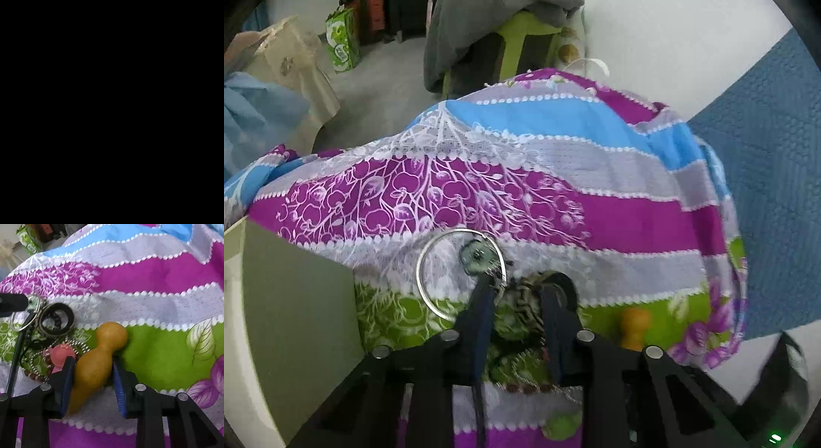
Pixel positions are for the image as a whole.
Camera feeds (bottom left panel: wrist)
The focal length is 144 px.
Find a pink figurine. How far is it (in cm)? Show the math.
Position in the image: (62, 353)
Opposite edges: (50, 360), (74, 351)
Apparent size = √((74 − 50)² + (360 − 351)²) = 26 px
Actual size ≈ 2.6 cm
Distance = focal length × actual size ÷ apparent size = 144 × 2.6 ÷ 26 = 14.4 cm
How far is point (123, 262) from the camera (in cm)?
19.6
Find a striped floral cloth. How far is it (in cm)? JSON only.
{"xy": [151, 279], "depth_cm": 16.5}
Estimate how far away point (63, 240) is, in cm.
131.8
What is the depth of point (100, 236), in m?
0.233
